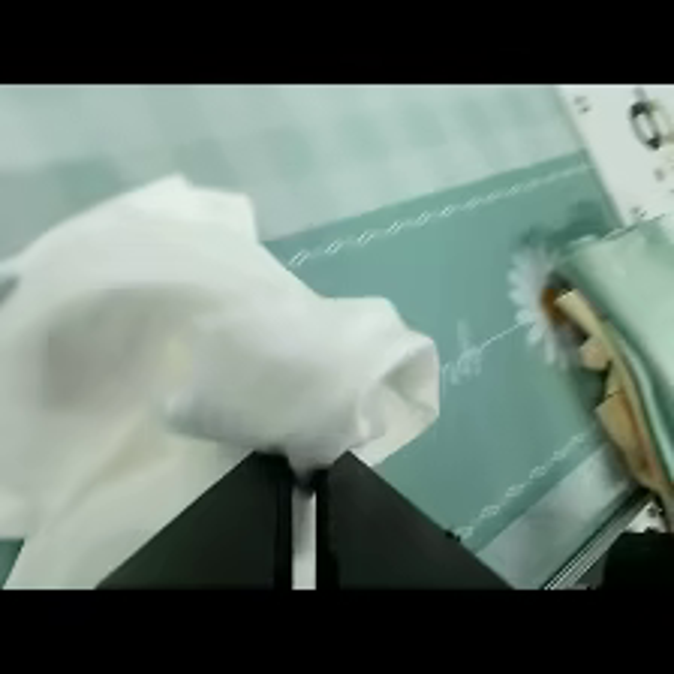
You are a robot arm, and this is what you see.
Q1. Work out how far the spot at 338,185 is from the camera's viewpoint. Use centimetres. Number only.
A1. 52.7

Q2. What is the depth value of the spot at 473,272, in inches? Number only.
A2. 23.4

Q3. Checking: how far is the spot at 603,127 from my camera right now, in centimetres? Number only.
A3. 79.1

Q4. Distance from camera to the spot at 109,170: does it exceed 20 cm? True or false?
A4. True

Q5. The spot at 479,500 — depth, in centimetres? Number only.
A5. 53.9

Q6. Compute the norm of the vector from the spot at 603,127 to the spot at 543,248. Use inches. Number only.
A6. 8.7

